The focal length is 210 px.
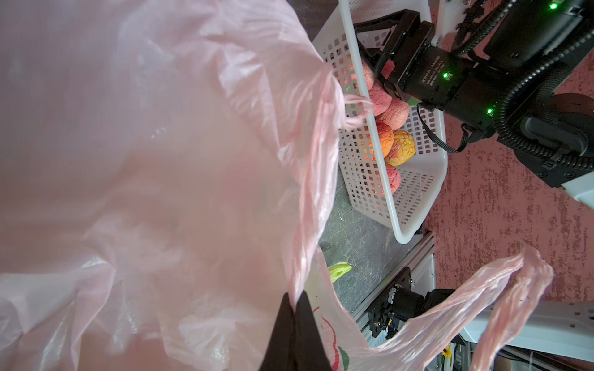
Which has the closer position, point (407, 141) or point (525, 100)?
point (525, 100)

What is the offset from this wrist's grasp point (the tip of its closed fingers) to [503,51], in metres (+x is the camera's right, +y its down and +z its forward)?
(0.197, -0.168, 0.101)

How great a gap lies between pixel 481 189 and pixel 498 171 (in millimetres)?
60

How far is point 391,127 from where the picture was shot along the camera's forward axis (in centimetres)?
41.9

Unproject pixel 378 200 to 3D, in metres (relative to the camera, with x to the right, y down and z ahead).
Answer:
(0.127, 0.023, 0.316)

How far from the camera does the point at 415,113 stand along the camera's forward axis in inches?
17.21

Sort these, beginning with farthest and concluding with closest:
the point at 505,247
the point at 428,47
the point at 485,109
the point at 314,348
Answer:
the point at 505,247
the point at 428,47
the point at 485,109
the point at 314,348

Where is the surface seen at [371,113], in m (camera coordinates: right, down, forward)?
(0.092, -0.080, 0.250)

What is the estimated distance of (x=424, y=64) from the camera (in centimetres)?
24.3

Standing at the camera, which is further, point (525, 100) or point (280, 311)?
point (525, 100)

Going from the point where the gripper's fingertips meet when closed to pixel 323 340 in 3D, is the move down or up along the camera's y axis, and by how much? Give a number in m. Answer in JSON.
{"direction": "down", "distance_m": 0.080}

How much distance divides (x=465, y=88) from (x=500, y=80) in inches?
1.07

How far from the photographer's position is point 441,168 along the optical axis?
45.5cm

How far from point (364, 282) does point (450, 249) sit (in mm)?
430

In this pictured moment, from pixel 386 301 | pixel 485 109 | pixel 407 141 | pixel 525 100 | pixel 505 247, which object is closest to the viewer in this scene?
pixel 525 100

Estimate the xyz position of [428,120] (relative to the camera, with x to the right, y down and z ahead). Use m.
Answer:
(0.275, -0.123, 0.428)

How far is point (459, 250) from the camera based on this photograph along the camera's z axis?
2.183 ft

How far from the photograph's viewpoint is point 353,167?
1.119 feet

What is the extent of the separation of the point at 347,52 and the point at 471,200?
2.060ft

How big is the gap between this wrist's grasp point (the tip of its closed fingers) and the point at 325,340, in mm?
125

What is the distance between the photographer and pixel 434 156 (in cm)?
45.7

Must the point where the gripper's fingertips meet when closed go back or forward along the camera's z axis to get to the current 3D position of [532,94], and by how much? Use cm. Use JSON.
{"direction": "forward", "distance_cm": 9.4}

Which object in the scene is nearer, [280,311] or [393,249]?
[280,311]

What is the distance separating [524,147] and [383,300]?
396 millimetres

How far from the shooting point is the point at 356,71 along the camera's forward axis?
234mm

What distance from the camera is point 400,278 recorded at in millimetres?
534

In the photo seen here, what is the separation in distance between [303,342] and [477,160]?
0.740 meters
